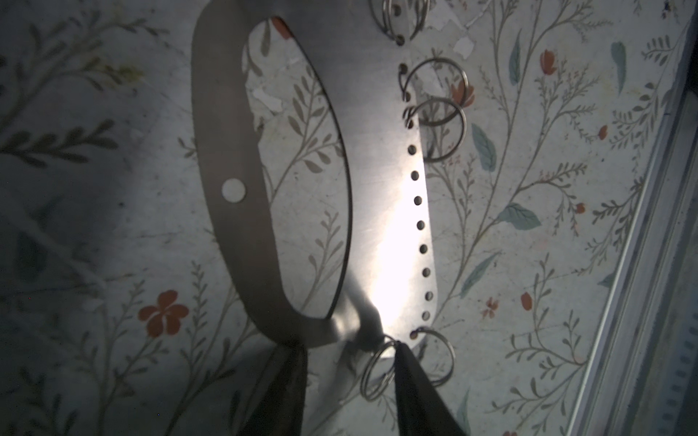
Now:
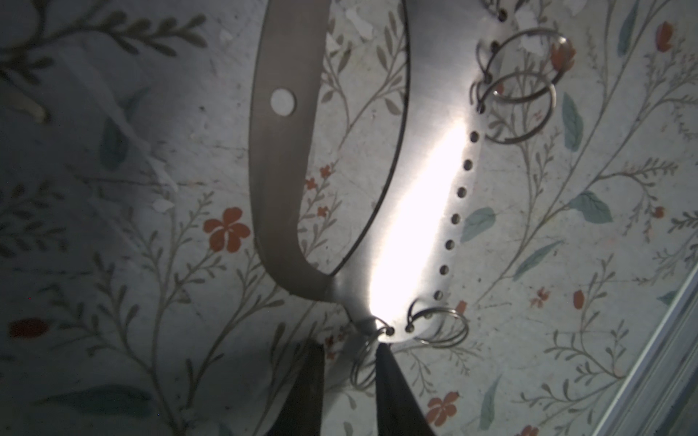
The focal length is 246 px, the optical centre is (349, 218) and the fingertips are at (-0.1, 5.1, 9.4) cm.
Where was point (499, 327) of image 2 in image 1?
[457, 345]
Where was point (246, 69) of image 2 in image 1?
[163, 161]
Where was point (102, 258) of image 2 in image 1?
[30, 372]
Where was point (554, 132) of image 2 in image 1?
[470, 159]
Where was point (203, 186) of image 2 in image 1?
[132, 276]
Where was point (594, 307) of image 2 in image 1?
[543, 305]
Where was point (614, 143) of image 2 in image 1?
[526, 157]
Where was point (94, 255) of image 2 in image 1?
[20, 370]
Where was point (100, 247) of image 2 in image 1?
[26, 360]
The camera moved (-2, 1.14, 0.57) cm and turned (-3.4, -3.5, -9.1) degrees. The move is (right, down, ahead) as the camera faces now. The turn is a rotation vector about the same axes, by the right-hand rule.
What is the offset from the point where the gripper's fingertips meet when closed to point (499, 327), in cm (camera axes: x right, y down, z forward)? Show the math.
In image 1: (457, 345)
Lens distortion: small
Without the rotation = (457, 345) rotated by (3.4, 3.5, 9.1) degrees = (451, 346)
Shift in x = 451 - 499 = -48 px
Pixels from centre = 451 - 349 = 102 px
Depth = (focal length * move right - pixels from centre * move ahead) / shift = (246 * (-2) - 102 * 0.57) / (-48) = (-492 - 58.14) / (-48) = -550.14 / (-48) = 11.5 cm
Right of the camera ~ 7.1 cm
Down from the camera ~ 4.8 cm
Offset = (right, down, depth) - fingertips = (7.1, 4.8, 11.5) - (-0.1, 5.1, 9.4) = (7.2, -0.3, 2.1) cm
Is that point where the fingertips would close? no
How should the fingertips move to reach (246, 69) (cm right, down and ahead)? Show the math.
In image 1: (163, 161)
Lens distortion: small
Without the rotation = (163, 161) rotated by (3.4, 3.5, 9.1) degrees = (194, 121)
Shift in x = 194 - 246 = -52 px
Pixels from centre = 194 - 349 = -155 px
Depth = (focal length * move right - pixels from centre * move ahead) / shift = (246 * (-2) - (-155) * 0.57) / (-52) = (-492 - (-88.35)) / (-52) = -403.65 / (-52) = 7.8 cm
Right of the camera ~ -3.3 cm
Down from the camera ~ -4.4 cm
Offset = (right, down, depth) - fingertips = (-3.3, -4.4, 7.8) - (-0.1, 5.1, 9.4) = (-3.2, -9.5, -1.6) cm
Is that point where the fingertips would close? no
